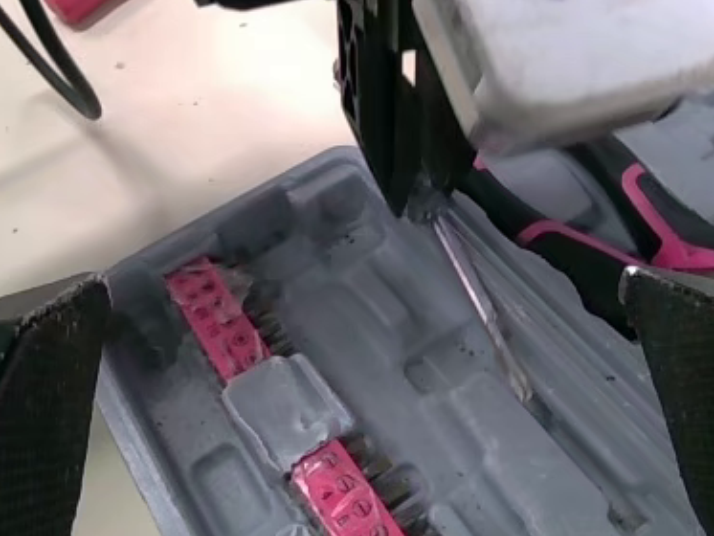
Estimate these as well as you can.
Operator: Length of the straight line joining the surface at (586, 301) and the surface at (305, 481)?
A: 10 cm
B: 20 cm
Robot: A
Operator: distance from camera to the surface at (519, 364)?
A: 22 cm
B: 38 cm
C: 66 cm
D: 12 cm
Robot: A
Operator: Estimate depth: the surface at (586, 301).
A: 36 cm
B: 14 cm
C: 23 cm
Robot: C
